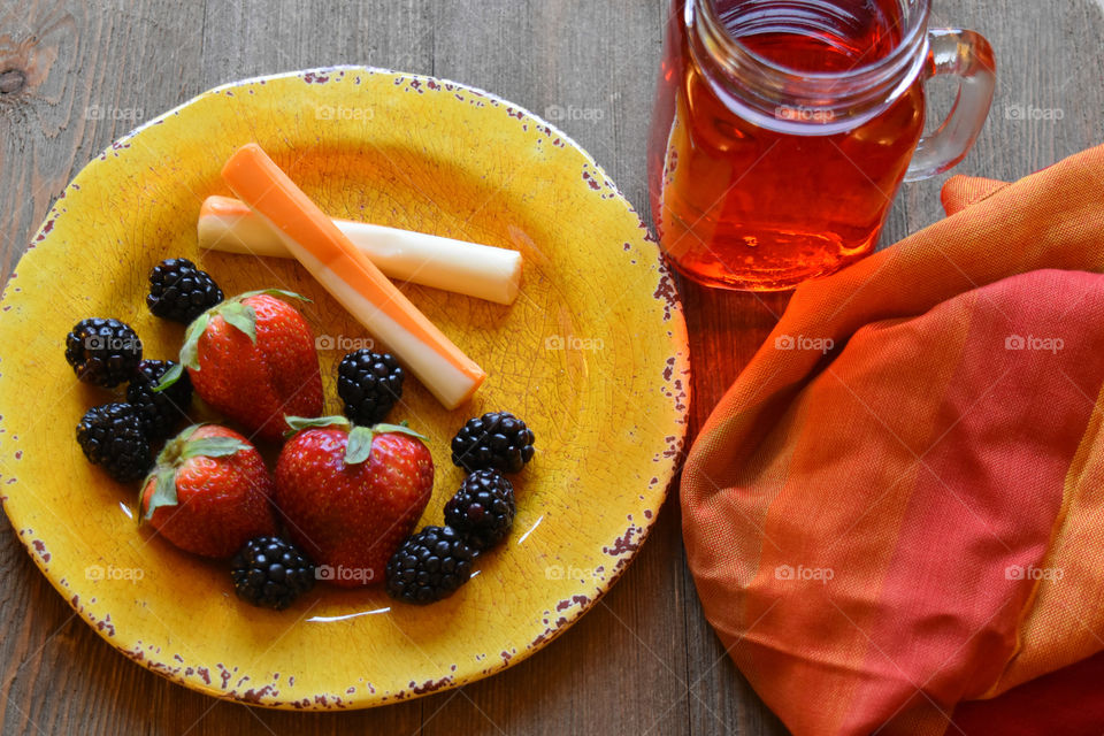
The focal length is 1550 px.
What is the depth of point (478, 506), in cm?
50.7
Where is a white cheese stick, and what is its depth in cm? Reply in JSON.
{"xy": [378, 247], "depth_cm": 55.3}
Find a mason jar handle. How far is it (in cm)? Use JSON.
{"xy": [966, 104], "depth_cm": 51.3}
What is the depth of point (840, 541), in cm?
51.4
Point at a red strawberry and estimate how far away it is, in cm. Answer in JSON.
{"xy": [352, 493], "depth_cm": 49.7}
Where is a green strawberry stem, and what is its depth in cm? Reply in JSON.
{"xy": [231, 319], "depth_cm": 50.4}
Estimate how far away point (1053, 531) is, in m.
0.51
